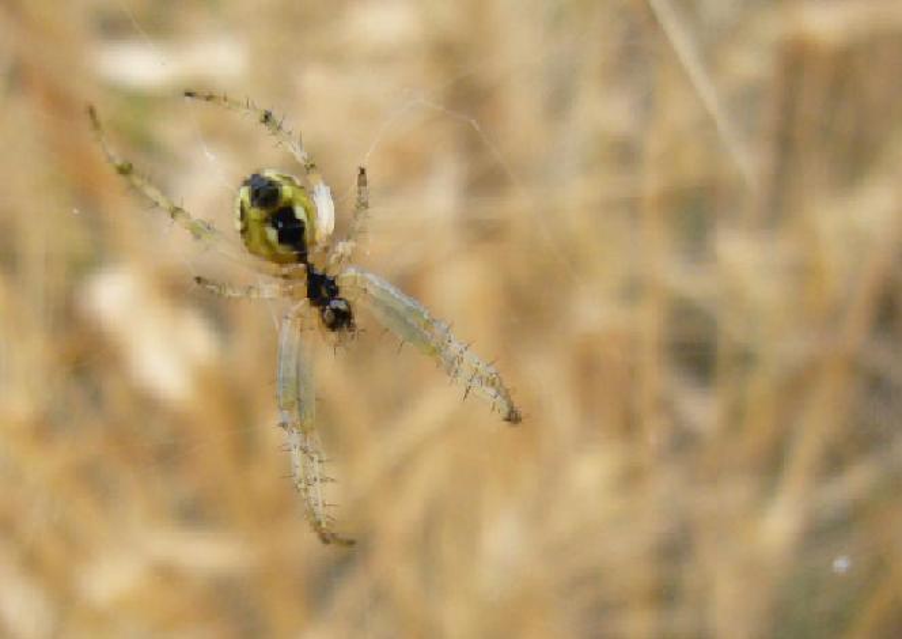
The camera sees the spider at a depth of 2.3 in.
